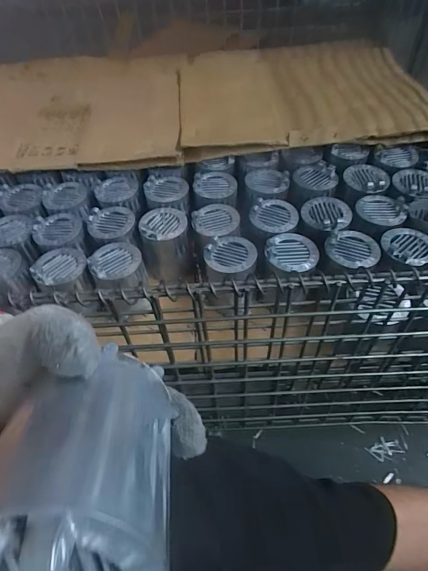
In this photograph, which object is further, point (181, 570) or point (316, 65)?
point (316, 65)

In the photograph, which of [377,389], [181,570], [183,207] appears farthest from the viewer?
[183,207]

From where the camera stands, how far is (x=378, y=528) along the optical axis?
446 millimetres

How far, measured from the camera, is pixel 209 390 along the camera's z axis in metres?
0.568

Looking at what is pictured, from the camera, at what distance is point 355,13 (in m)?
0.945

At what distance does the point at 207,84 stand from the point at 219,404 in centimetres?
67.3

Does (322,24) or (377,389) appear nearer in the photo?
(377,389)

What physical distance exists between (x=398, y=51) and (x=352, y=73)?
40.8cm

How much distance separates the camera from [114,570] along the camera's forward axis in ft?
0.427

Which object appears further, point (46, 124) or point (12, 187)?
point (46, 124)

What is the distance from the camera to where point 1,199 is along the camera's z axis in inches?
27.94

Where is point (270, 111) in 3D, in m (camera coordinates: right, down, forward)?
(0.118, -0.361, 0.746)

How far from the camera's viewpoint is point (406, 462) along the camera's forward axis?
2.279 feet

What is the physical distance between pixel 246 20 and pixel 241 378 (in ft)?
3.280

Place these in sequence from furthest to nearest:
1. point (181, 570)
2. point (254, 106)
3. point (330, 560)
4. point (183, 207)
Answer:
1. point (254, 106)
2. point (183, 207)
3. point (330, 560)
4. point (181, 570)

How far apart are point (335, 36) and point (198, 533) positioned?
117.3cm

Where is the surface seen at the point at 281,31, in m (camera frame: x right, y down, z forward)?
(0.196, -0.740, 1.052)

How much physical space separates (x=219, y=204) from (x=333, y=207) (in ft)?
0.663

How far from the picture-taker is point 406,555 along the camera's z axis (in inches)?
18.39

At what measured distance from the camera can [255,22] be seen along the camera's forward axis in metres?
1.012

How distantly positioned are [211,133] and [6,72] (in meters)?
0.695

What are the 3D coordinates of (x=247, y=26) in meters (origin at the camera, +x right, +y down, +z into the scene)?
(0.095, -0.723, 1.007)

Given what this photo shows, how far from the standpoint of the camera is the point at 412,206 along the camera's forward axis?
61.6 cm
